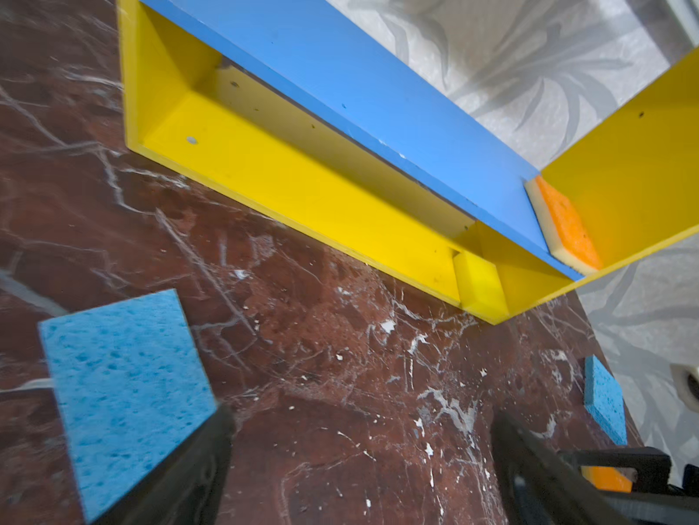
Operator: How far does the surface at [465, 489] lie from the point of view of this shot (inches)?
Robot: Roughly 11.7 inches
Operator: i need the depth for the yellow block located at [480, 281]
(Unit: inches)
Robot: Roughly 16.6 inches
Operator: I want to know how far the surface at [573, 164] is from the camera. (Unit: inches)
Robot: Roughly 16.5 inches
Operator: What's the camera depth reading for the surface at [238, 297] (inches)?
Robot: Roughly 10.9 inches
